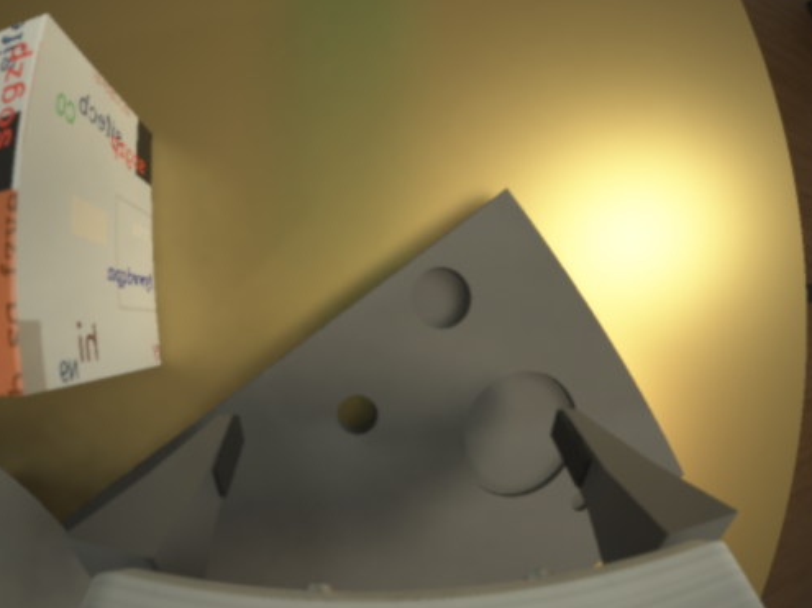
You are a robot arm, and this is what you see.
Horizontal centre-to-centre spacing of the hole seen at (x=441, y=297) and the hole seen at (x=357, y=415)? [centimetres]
5
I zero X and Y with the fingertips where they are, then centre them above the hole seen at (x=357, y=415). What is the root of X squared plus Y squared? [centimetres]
1
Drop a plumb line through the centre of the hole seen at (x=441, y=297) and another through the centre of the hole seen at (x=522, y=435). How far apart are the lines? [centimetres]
6
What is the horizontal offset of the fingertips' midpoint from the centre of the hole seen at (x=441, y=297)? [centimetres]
4
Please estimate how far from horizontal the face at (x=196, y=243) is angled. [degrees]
0
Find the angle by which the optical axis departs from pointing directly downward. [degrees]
10
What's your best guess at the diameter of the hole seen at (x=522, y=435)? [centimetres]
5
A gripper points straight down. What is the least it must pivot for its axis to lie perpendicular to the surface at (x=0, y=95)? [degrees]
0
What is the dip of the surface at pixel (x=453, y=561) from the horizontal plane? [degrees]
0
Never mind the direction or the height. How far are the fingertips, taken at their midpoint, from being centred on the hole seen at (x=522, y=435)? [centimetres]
5
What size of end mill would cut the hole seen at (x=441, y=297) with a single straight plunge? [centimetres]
2
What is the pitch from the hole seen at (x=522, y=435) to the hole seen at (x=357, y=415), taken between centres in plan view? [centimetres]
6
